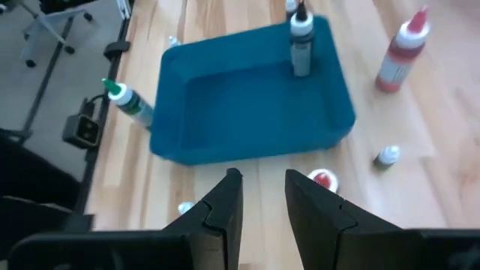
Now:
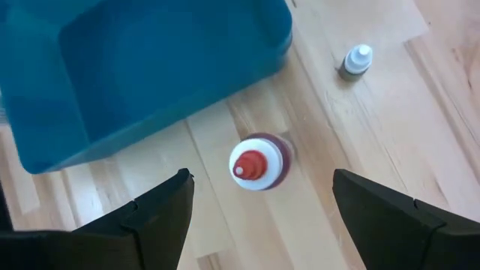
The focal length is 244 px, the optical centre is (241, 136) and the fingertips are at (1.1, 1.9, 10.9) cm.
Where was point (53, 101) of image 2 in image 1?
[172, 117]
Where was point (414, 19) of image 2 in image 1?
[427, 145]
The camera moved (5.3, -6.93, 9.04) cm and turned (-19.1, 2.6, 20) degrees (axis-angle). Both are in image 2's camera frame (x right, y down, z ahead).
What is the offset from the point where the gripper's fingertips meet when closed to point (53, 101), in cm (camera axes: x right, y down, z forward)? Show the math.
Same point in image 1: (172, 117)
Lens distortion: small
Corrected for the turn = (172, 117) rotated by (19.1, -2.6, -20) degrees = (137, 61)
Disparity in x = 137 - 53 = 84 px
Pixels from centre = 137 - 241 = -104 px
Depth = (focal length * move right - pixels from centre * move ahead) / disparity = (244 * 5.3 - (-104) * 9.04) / 84 = (1293.2 - (-940.16)) / 84 = 2233.36 / 84 = 26.6 cm
Right of the camera ≈ -20.8 cm
Down from the camera ≈ -3.9 cm
Offset = (right, down, depth) - fingertips = (-20.8, -3.9, 26.6) - (1.1, 1.9, 10.9) = (-21.9, -5.8, 15.7) cm
Between the fingers? no
